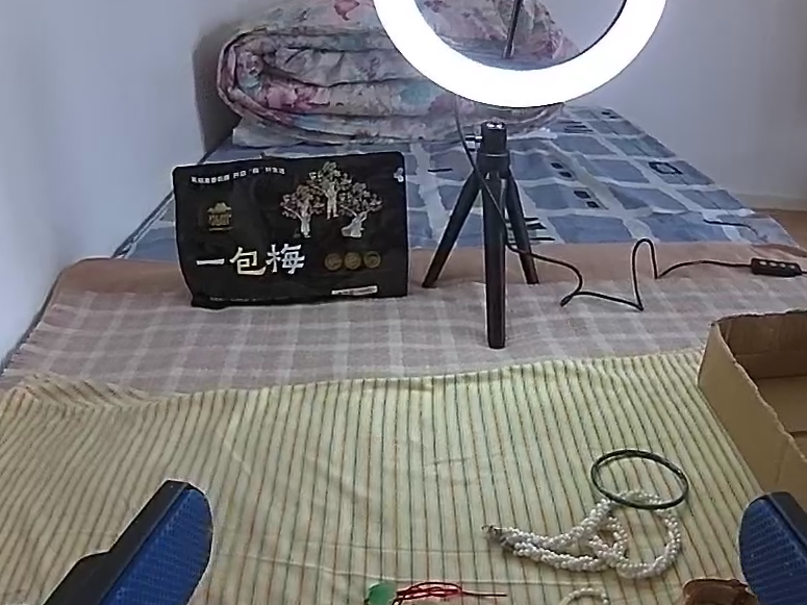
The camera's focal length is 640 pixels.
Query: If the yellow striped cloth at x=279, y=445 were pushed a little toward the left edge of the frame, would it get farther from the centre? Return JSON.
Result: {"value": "yes"}
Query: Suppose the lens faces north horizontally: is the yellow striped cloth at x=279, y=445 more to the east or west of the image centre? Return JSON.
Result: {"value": "west"}
